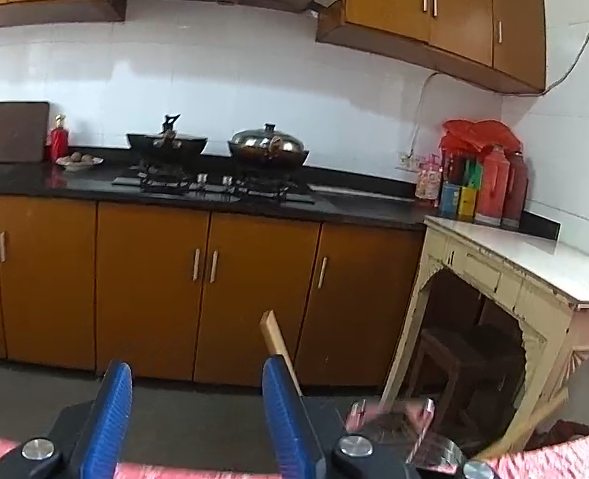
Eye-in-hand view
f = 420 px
the spot at pixel (545, 271) depth from viewpoint: 0.9 m
farther object (the spot at pixel (181, 295) | the spot at pixel (325, 22)): the spot at pixel (325, 22)
Euclidean the spot at pixel (345, 254)–the spot at pixel (545, 271): 0.7 m
